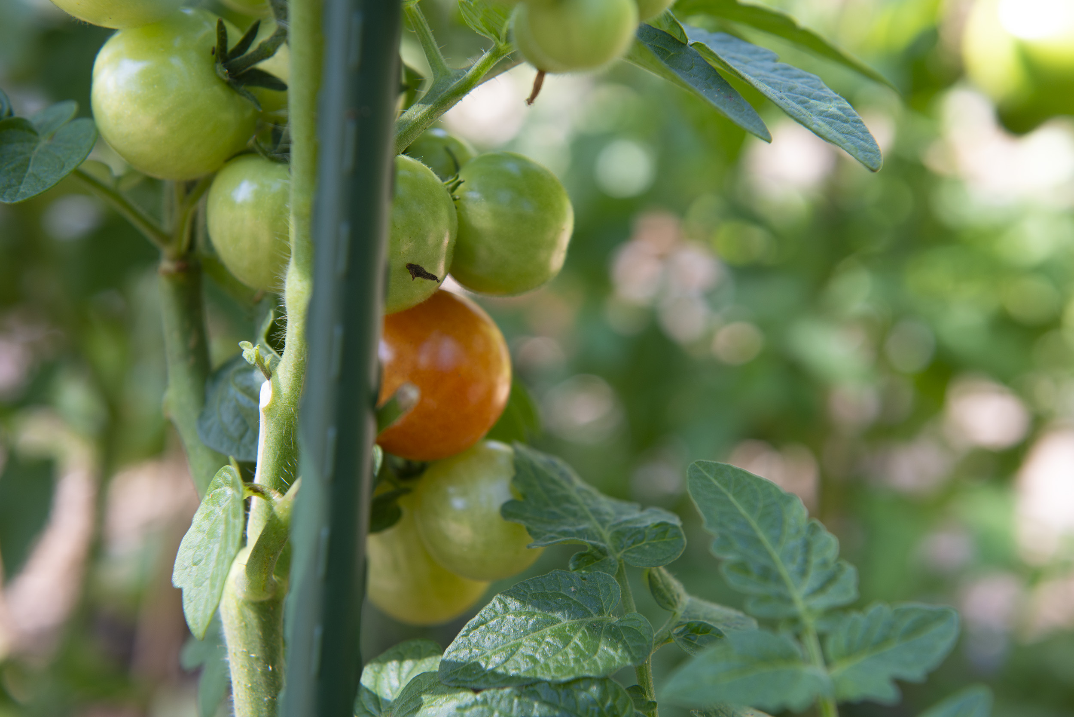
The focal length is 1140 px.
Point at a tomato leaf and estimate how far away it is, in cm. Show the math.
Location: (547, 634)
Edge pixels: (443, 656), (643, 617)
Size in the image = √((643 − 443)² + (656 − 617)²) = 204 px
True size ≈ 3.7 cm
Depth = focal length × true size ÷ size in the image = 1140 × 3.7 ÷ 204 = 20.7 cm
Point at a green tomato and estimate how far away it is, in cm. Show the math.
Location: (170, 98)
Edge pixels: (133, 29), (206, 173)
Size in the image = √((206 − 133)² + (173 − 29)²) = 161 px
True size ≈ 3.2 cm
Depth = focal length × true size ÷ size in the image = 1140 × 3.2 ÷ 161 = 22.7 cm
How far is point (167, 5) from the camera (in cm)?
22.8
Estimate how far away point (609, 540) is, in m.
0.236
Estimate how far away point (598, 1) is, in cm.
16.5
